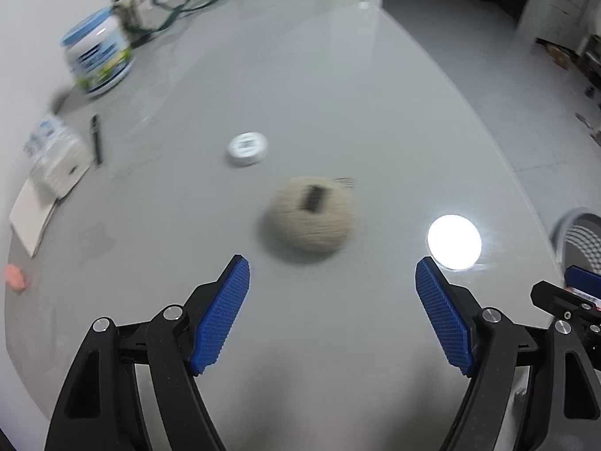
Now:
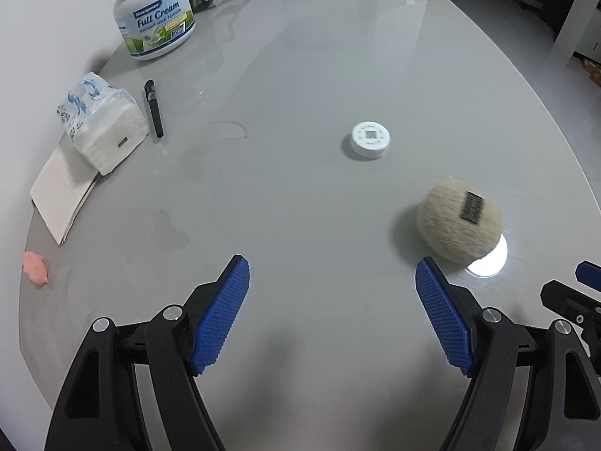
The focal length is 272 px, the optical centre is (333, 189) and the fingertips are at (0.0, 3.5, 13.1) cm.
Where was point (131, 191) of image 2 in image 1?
[80, 209]
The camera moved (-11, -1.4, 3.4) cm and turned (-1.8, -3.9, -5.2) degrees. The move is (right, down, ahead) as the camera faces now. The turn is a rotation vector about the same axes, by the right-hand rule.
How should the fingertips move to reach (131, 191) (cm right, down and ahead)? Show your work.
Match in image 1: (80, 209)
Lens distortion: too large to triangulate
Depth ≈ 24.3 cm
Right of the camera ≈ -22.7 cm
Down from the camera ≈ 0.3 cm
From the fingertips = (right, down, depth) - fingertips = (-22.7, 0.3, 24.3) - (0.0, 3.5, 13.1) = (-22.7, -3.2, 11.2) cm
Between the fingers? no
